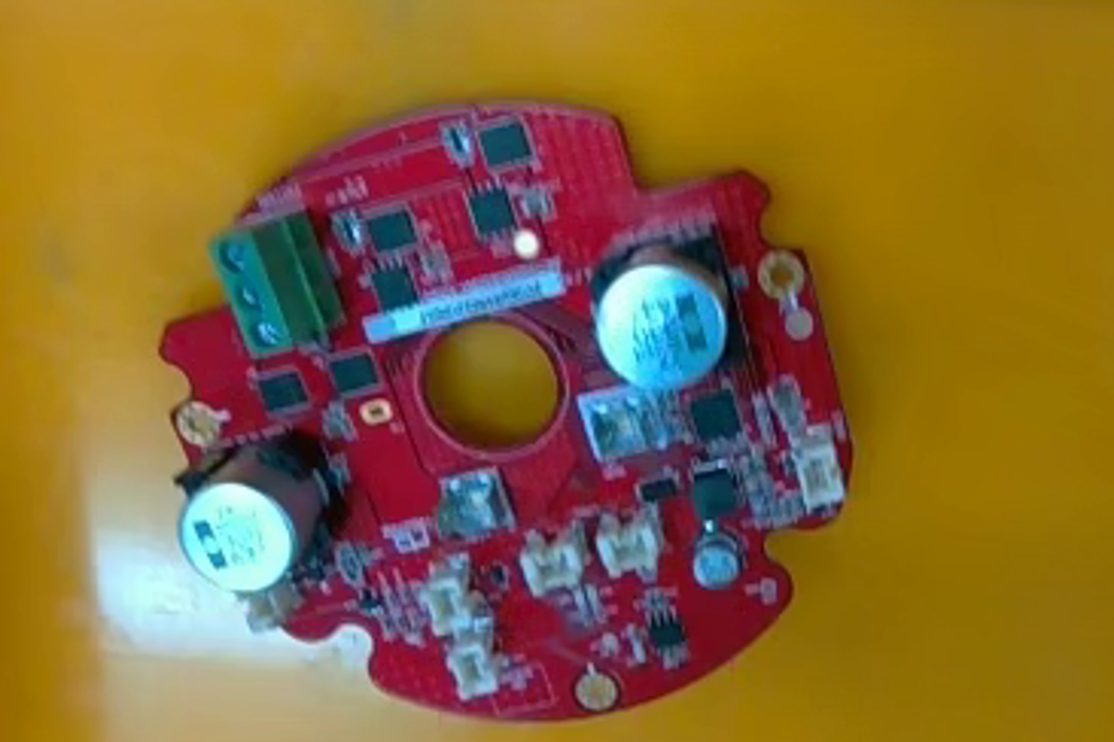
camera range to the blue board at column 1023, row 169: not in frame
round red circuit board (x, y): column 503, row 409
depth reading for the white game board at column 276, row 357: not in this picture
